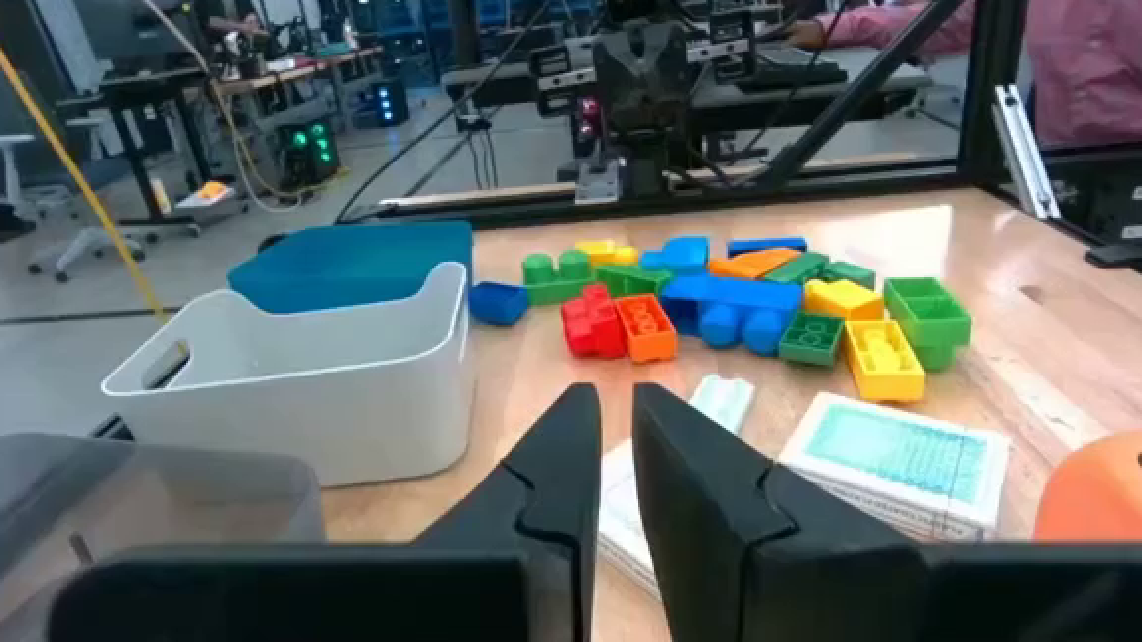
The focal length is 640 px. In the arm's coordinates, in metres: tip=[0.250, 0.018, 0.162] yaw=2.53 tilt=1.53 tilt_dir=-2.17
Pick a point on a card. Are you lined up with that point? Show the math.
Card: at (895, 454)
Going straight down, the gripper lands: below the image
Gap right in the image ~ 0.139 m
Gap up in the image ~ 0.164 m
Image right, in the arm's axes = (cos(yaw), sin(yaw)) = (cos(2.53), sin(2.53)) = (-0.819, 0.574)
Image up, in the arm's axes = (-sin(yaw), cos(yaw)) = (-0.574, -0.819)
Move = gap right * image right + gap up * image up = 0.139 * (-0.819, 0.574) + 0.164 * (-0.574, -0.819) = (-0.208, -0.055) m
New position = tip + move = (0.250, 0.018) + (-0.208, -0.055) = (0.042, -0.037) m
Length of the move = sqrt((-0.208)**2 + (-0.055)**2) = 0.215 m
Lined up (within 0.02 m)? 0.215 >= 0.02, so no
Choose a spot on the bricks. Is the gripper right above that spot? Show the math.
Bricks: at (742, 296)
Going straight down, the gripper lands: below the image
Gap right in the image ~ 0.112 m
Gap up in the image ~ 0.336 m
Image right, in the arm's axes = (cos(yaw), sin(yaw)) = (cos(2.53), sin(2.53)) = (-0.819, 0.574)
Image up, in the arm's axes = (-sin(yaw), cos(yaw)) = (-0.574, -0.819)
Move = gap right * image right + gap up * image up = 0.112 * (-0.819, 0.574) + 0.336 * (-0.574, -0.819) = (-0.285, -0.211) m
New position = tip + move = (0.250, 0.018) + (-0.285, -0.211) = (-0.035, -0.193) m
Length of the move = sqrt((-0.285)**2 + (-0.211)**2) = 0.355 m
Lined up (within 0.02 m)? 0.355 >= 0.02, so no
